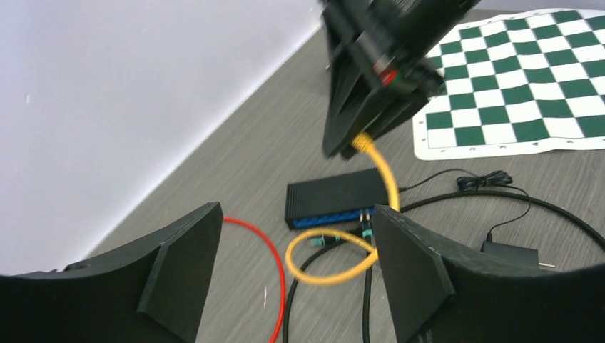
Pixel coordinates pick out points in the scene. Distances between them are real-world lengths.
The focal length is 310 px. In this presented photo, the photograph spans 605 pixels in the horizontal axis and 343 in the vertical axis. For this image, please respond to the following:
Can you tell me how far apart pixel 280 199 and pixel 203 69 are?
316 mm

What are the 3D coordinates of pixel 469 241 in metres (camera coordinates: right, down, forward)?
(0.196, 0.081, 0.358)

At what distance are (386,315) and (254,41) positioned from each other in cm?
58.8

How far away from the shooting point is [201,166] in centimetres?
58.9

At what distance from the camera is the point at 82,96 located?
0.470 m

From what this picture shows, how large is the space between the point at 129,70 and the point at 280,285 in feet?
1.382

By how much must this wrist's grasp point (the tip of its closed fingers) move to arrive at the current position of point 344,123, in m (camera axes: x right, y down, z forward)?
(0.037, -0.057, 0.098)

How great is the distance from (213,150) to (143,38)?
0.730 ft

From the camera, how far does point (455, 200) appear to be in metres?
0.394

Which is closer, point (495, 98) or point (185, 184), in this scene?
point (495, 98)

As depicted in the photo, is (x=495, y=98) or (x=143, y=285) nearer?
(x=143, y=285)

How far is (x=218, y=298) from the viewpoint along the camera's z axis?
413 millimetres

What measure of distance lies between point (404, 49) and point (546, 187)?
0.966 feet

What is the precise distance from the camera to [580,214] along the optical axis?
340 mm

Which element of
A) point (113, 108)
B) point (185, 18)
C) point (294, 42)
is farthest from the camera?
point (294, 42)

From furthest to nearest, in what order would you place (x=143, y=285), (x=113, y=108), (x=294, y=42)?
1. (x=294, y=42)
2. (x=113, y=108)
3. (x=143, y=285)

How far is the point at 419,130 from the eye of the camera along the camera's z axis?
48.0 cm

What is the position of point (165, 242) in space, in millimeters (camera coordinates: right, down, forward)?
(-42, 21, 93)

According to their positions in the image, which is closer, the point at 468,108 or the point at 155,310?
the point at 155,310

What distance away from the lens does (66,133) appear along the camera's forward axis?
0.470 metres

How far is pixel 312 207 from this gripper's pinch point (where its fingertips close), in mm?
267

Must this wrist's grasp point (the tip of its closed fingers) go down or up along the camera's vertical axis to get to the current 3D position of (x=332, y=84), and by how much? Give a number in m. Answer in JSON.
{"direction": "up", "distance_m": 0.090}

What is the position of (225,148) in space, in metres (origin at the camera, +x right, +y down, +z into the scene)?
(-0.150, -0.045, 0.599)

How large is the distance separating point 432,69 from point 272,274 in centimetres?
31.0

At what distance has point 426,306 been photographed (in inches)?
3.36

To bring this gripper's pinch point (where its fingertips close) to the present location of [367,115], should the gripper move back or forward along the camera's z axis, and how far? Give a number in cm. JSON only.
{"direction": "forward", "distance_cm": 8.1}

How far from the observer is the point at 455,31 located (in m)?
0.600
